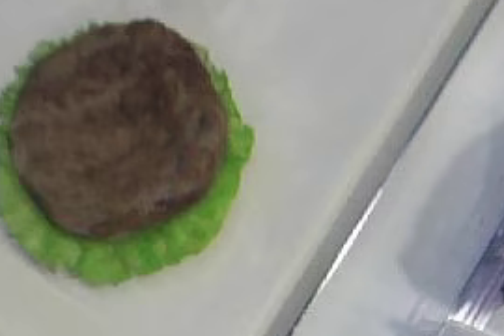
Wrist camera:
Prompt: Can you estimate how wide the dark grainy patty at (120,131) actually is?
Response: 8.7 cm

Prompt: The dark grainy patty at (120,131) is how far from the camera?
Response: 37.7 cm

